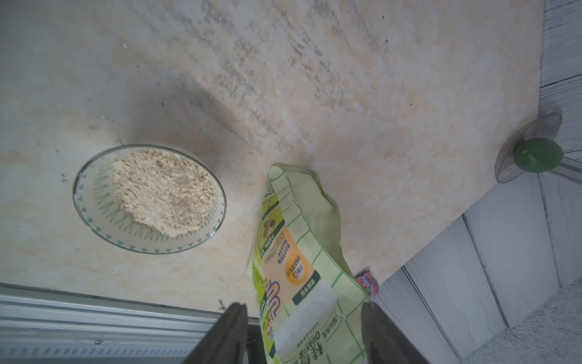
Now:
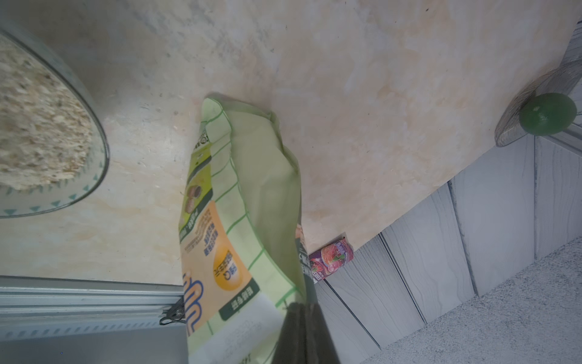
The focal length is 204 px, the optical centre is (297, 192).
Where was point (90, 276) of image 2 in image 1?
[173, 302]
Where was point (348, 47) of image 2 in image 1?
[359, 132]
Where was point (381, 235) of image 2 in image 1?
[404, 269]
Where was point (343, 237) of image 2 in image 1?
[367, 271]
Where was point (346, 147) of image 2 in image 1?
[364, 195]
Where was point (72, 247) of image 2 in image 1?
[169, 278]
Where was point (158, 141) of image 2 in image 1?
[236, 201]
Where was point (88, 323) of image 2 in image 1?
[161, 346]
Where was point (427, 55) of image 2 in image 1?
[417, 128]
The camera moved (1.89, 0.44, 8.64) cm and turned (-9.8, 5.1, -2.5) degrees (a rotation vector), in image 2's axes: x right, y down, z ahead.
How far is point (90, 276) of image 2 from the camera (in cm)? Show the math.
Match in image 1: (173, 302)
Lens distortion: small, but non-square pixels can throw off triangulation
Estimated depth ≈ 26.3 cm
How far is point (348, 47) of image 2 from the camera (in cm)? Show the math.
Match in image 1: (359, 132)
Lens distortion: small, but non-square pixels can throw off triangulation
Estimated depth ≈ 19.5 cm
